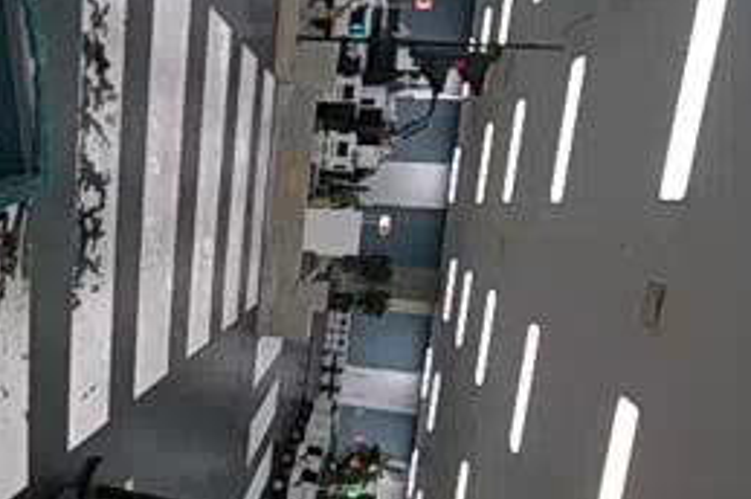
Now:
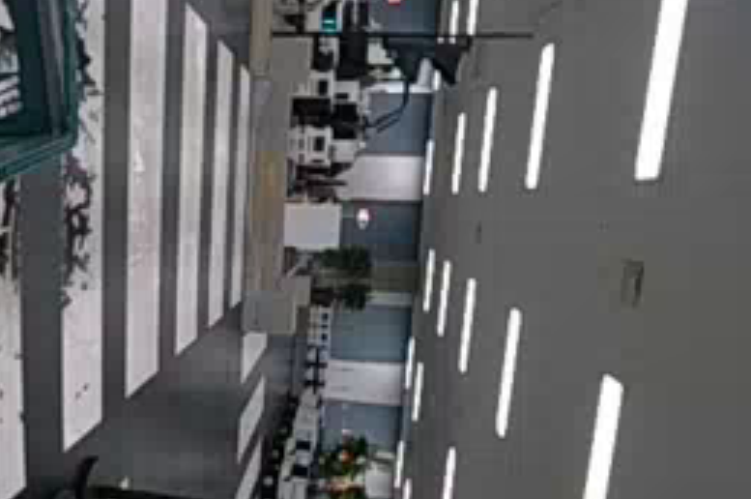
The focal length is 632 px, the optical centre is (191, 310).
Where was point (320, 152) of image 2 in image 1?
[343, 157]
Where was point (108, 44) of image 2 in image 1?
[129, 49]
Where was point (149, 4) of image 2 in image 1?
[172, 8]
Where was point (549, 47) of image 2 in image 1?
[580, 60]
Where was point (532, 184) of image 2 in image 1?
[556, 197]
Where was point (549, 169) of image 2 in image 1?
[575, 183]
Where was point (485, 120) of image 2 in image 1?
[512, 131]
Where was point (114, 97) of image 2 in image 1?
[133, 100]
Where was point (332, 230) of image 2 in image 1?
[352, 236]
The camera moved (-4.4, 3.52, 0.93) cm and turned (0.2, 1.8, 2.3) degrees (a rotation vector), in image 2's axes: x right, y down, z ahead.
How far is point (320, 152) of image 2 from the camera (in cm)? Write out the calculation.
Same point in image 1: (343, 157)
Lens distortion: small
Without the rotation = (343, 157) rotated by (-0.2, -1.8, -2.3) degrees = (316, 155)
Parallax in x = 316 - 320 = -4 px, too small to triangulate
Estimated depth ~ 892.7 cm
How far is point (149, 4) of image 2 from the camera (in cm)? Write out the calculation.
Same point in image 1: (172, 8)
Lens distortion: small
Without the rotation = (172, 8) rotated by (-0.2, -1.8, -2.3) degrees = (140, 12)
Parallax in x = 140 - 149 = -9 px, too small to triangulate
Estimated depth ~ 322.0 cm
